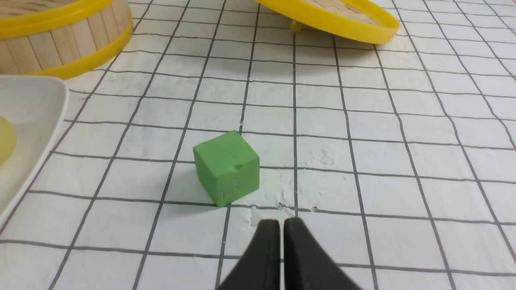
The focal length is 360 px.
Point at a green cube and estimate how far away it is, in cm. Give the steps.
Position in the image: (226, 157)
Endpoints: (214, 138), (242, 196)
Size in the image = √((242 − 214)² + (196 − 138)²) = 64 px
Physical size ≈ 4.6 cm
Distance from the camera = focal length × physical size ÷ size in the image = 360 × 4.6 ÷ 64 = 25.9 cm
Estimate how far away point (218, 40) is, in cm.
43.5
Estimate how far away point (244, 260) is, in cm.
8.8
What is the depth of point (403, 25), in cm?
48.7
